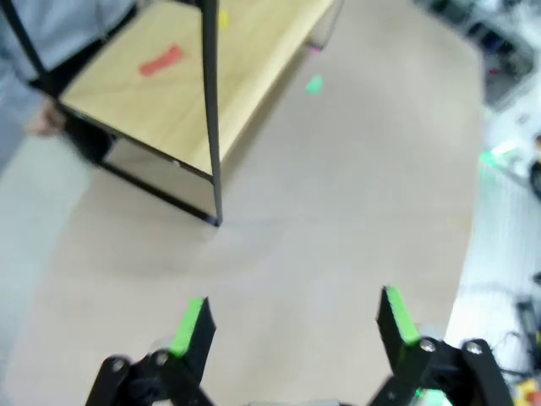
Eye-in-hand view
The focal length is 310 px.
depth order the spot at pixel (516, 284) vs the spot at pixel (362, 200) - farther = The spot at pixel (516, 284)
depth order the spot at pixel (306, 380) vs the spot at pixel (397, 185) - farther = The spot at pixel (397, 185)
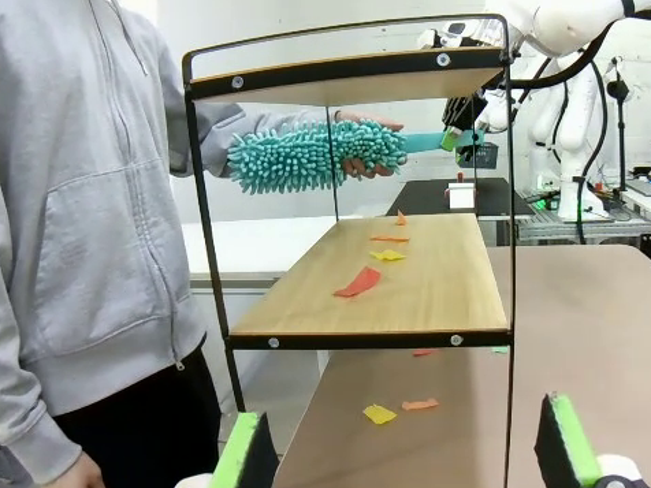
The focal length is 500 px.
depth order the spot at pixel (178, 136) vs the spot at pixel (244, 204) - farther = The spot at pixel (244, 204)
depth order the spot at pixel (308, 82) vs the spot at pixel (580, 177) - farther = The spot at pixel (580, 177)
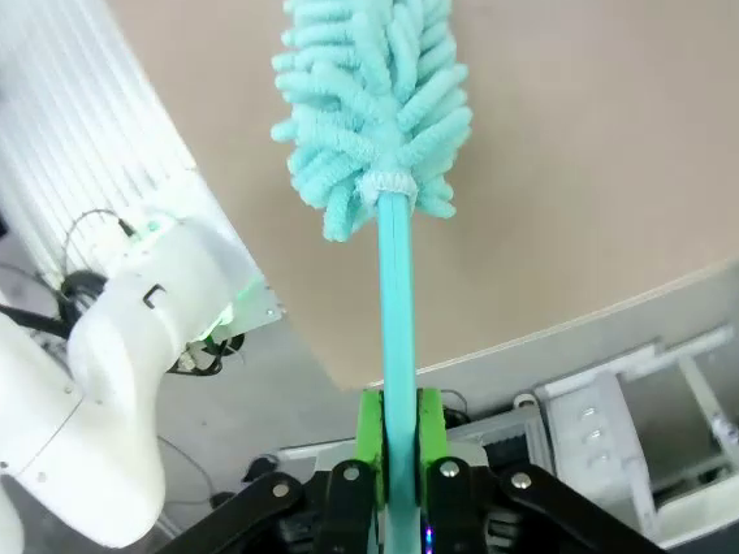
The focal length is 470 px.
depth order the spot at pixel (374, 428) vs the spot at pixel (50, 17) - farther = The spot at pixel (50, 17)
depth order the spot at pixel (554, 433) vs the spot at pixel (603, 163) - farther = The spot at pixel (554, 433)
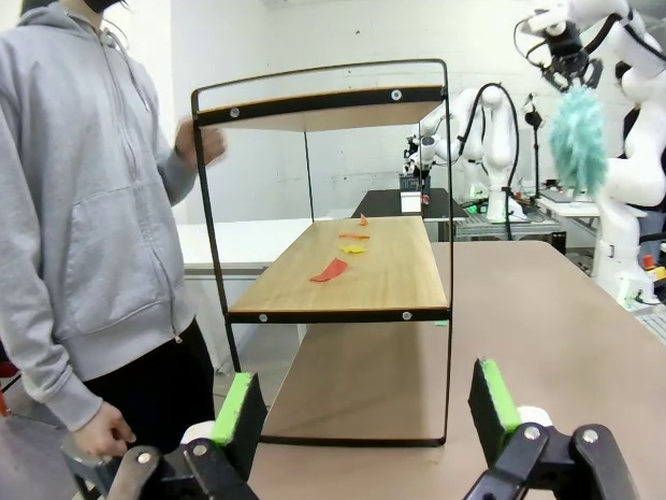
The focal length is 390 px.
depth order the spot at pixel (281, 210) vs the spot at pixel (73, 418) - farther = The spot at pixel (281, 210)
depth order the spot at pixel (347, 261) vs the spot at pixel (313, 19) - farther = The spot at pixel (313, 19)
